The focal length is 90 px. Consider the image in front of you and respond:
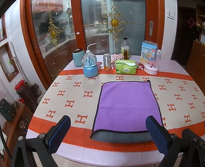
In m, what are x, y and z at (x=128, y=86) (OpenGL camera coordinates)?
(0.141, -0.014, -0.484)

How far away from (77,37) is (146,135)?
952mm

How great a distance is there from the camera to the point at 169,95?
40.6 centimetres

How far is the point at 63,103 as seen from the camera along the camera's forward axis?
43.1cm

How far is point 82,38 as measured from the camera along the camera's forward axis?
816 millimetres

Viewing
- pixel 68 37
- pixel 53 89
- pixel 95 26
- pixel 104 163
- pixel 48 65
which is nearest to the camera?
pixel 104 163

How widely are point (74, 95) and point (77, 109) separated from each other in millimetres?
98

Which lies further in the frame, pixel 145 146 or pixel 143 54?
pixel 143 54

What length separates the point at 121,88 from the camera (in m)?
0.475

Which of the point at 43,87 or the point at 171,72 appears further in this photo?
the point at 43,87

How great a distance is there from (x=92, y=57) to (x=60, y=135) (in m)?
0.515

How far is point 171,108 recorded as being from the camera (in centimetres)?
33.9

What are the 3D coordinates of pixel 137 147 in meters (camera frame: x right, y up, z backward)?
(0.121, -0.221, -0.240)

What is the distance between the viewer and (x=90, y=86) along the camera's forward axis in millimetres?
522

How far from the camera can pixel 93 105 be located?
410mm

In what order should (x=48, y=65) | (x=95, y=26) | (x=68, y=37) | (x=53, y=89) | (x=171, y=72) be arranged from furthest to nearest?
(x=48, y=65) → (x=68, y=37) → (x=95, y=26) → (x=171, y=72) → (x=53, y=89)

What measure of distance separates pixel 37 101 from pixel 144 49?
1722 mm

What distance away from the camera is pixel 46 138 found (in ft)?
0.198

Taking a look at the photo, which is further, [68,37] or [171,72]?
[68,37]

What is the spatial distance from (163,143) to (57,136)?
105mm

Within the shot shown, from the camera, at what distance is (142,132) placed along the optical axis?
27.0 centimetres

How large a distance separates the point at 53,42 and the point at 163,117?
4.053ft

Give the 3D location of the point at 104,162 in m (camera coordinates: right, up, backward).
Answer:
(0.002, -0.259, -0.212)
